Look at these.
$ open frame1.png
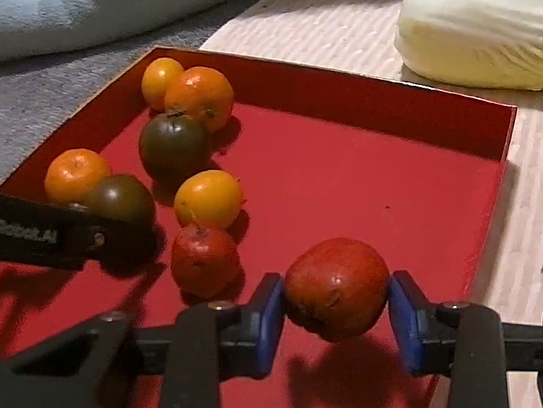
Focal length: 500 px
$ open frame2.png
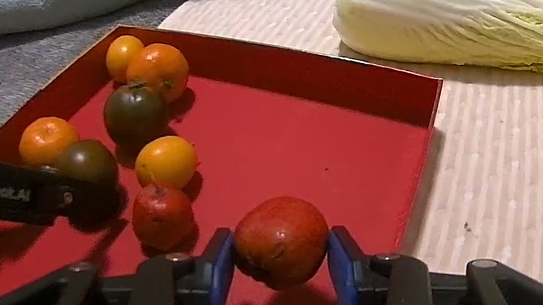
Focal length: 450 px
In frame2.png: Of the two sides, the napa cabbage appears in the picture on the right.
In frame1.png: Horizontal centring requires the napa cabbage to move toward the left.
